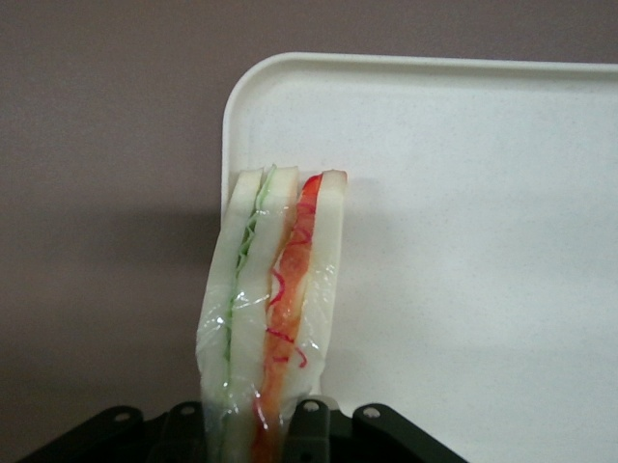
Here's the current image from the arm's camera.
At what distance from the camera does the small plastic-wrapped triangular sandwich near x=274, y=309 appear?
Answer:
approx. 13.1 cm
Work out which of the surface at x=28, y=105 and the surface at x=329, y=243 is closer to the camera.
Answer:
the surface at x=329, y=243
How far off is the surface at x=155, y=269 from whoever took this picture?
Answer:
approx. 20.6 cm
